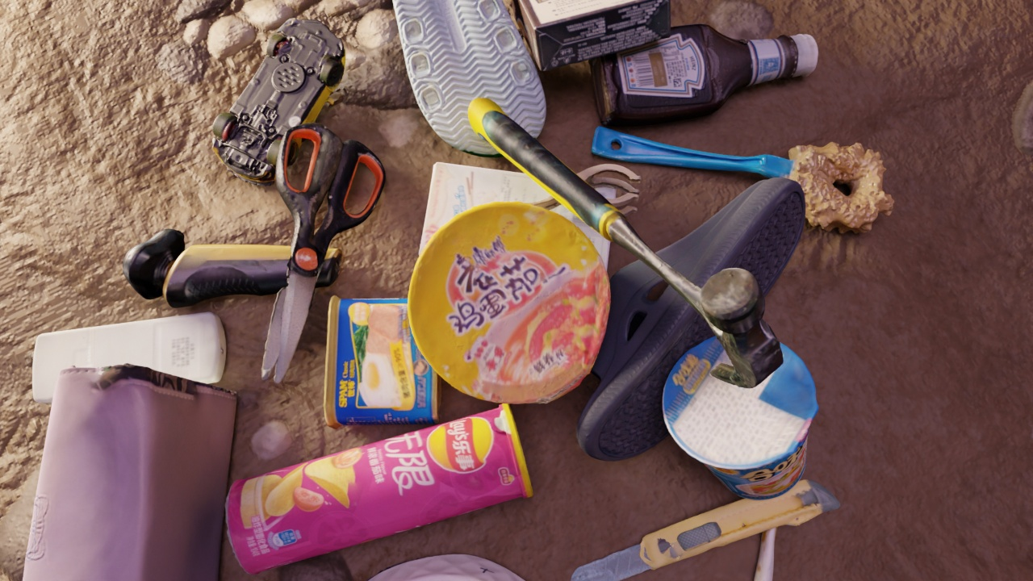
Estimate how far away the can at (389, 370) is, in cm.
57.9
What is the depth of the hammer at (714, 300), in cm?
50.7
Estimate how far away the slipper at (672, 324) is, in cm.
57.6
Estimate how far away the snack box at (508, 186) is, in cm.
62.4
